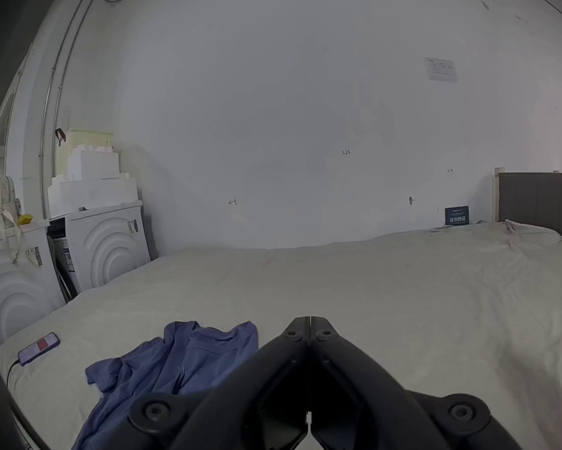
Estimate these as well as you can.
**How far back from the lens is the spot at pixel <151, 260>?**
142.5 cm.

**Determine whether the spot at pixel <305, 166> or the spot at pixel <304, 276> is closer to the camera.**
The spot at pixel <304, 276>.

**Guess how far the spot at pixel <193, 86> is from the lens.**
116.5 cm.

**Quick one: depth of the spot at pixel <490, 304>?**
33.4 cm.

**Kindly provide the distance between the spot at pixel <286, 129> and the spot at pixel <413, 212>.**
82.9 cm.

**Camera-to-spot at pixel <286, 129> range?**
111.9 cm.

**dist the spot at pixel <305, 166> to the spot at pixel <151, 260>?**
122.3 cm.

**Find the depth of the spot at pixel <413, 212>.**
106.9 cm.

